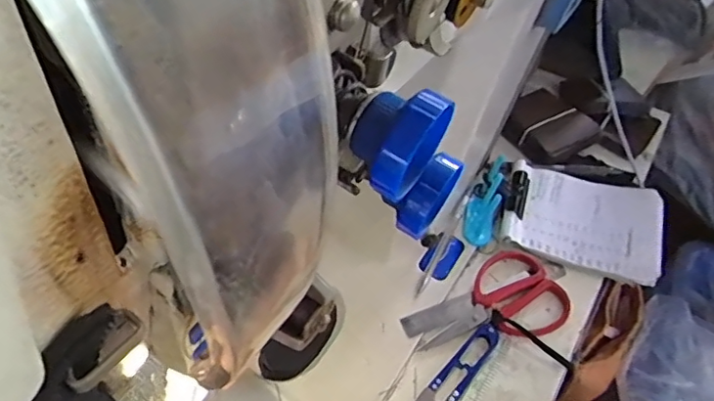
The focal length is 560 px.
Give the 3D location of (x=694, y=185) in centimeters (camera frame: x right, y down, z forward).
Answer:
(52.9, -2.4, 87.1)

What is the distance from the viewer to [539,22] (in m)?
0.372

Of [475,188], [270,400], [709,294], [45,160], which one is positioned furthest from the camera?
[709,294]

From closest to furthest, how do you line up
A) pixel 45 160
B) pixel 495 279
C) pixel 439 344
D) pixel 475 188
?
pixel 45 160 < pixel 439 344 < pixel 495 279 < pixel 475 188

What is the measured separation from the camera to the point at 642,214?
58.0 centimetres

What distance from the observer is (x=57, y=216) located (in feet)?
0.310

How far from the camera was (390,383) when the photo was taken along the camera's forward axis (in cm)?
46.3

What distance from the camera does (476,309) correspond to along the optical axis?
1.670 ft

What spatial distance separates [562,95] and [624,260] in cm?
27.6

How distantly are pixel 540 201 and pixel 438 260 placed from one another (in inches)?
5.36

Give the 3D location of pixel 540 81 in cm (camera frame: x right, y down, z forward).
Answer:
(26.6, -17.2, 80.7)

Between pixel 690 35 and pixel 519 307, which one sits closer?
pixel 519 307

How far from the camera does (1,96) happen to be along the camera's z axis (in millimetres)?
74

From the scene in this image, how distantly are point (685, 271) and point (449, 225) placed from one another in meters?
0.542

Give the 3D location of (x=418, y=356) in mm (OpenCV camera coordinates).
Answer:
(53, 134, 480)

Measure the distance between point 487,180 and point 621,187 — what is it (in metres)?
0.148

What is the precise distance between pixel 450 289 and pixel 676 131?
22.79 inches

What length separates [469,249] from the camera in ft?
1.852

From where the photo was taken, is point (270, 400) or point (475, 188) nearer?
point (270, 400)

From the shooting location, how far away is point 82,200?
0.320 ft

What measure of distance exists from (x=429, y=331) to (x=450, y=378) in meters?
0.047

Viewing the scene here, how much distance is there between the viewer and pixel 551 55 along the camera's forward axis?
2.727 ft
